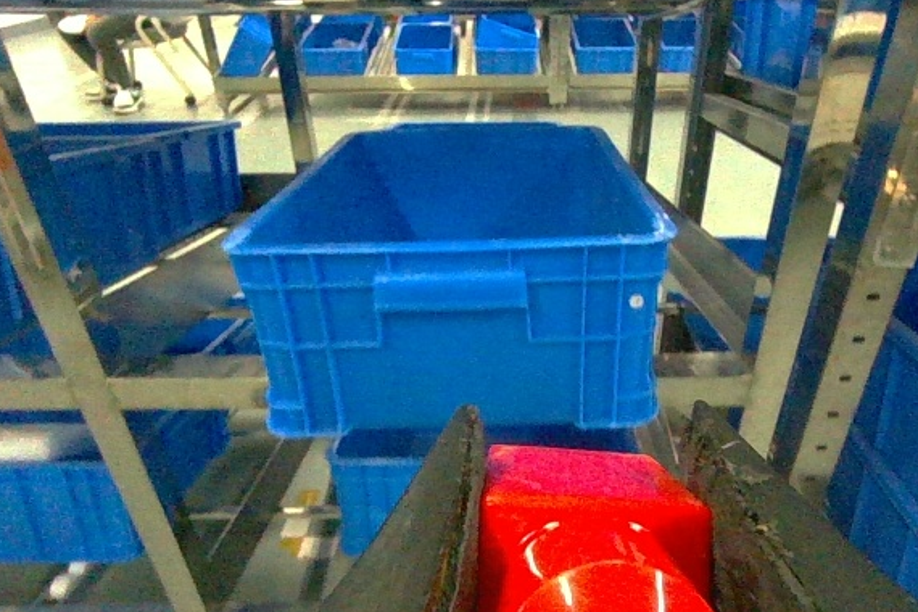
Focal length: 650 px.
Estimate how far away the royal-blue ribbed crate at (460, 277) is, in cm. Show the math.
True span: about 30.3 cm
Endpoints: (240, 283), (663, 272)
Span in pixels = sqrt((663 - 240)^2 + (283 - 272)^2) = 423 px
Distance from the camera = focal length * true span / span in pixels = 650 * 30.3 / 423 = 46.6 cm
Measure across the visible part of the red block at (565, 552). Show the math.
True span: about 2.9 cm
Endpoints: (480, 552), (709, 552)
Span in pixels = 709 - 480 = 229 px
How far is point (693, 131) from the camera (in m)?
1.154
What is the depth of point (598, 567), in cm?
7.2
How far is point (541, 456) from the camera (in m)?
0.094
